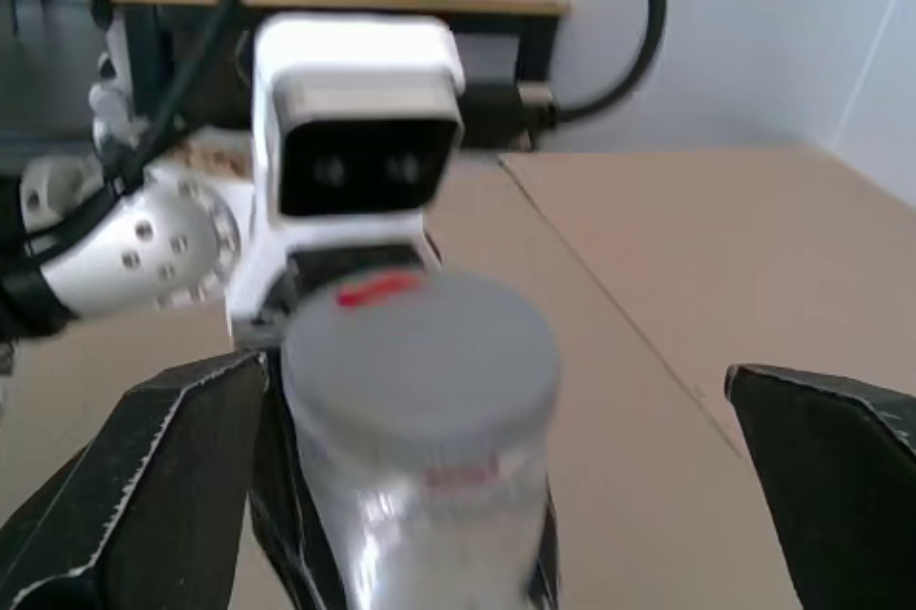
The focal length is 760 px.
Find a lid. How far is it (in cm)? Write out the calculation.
Position in the image: (414, 368)
Edge pixels: (283, 369), (559, 369)
Size in the image = 559 − 283 = 276 px
Actual size ≈ 4.7 cm
Distance from the camera = focal length × actual size / size in the image = 760 × 4.7 / 276 = 12.9 cm
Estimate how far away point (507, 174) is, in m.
0.74
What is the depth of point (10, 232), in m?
0.25
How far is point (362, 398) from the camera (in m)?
0.12
